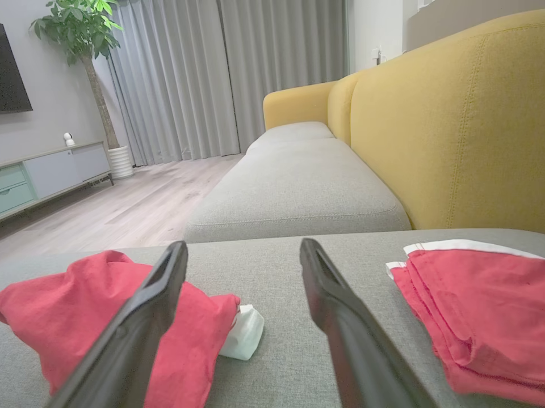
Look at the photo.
I'd like the distance from the camera to pixel (50, 93). In metres, please. 2.67
Out of the potted plant near (80, 28) and pixel (537, 381), which one is the farther away? potted plant near (80, 28)
Looking at this photo, what's the depth of pixel (150, 177) (metres)? 3.15
What's the depth to pixel (347, 172) (metres)? 0.88
Compare pixel (144, 126) with pixel (180, 189): which one is closer to the camera? pixel (180, 189)
From the camera, how far is pixel (184, 152) (metres)? 4.01
